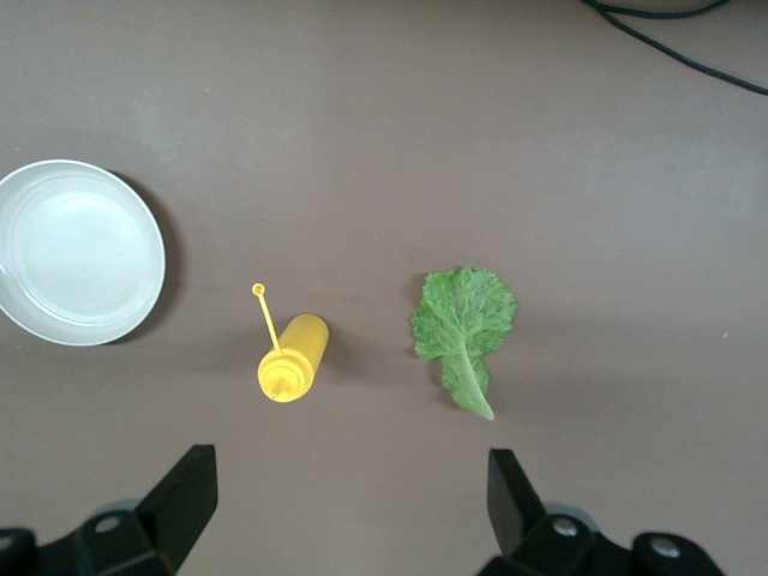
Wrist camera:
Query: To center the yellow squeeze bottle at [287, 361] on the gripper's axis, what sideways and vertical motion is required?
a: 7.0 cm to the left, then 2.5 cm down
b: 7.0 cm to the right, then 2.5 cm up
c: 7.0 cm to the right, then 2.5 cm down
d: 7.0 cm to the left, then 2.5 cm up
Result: a
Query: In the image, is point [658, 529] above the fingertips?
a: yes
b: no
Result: b
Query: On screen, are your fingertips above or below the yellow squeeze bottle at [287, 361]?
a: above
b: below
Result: b
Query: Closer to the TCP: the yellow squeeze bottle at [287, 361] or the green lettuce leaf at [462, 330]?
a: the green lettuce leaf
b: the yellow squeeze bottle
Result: b
